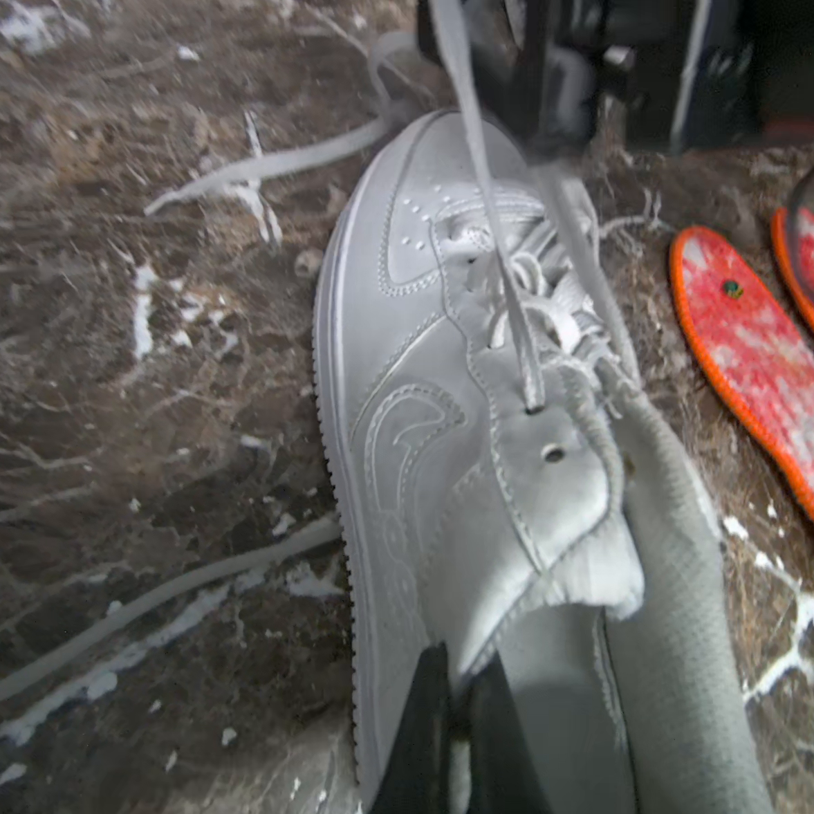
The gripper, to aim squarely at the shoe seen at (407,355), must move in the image up.
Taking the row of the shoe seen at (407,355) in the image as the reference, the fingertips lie below it.
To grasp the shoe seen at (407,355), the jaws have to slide left.
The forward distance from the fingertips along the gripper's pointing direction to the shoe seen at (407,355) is 0.065 meters.
